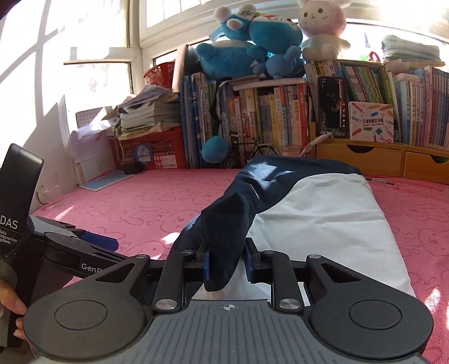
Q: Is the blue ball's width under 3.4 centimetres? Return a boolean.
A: false
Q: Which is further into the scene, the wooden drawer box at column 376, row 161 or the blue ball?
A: the blue ball
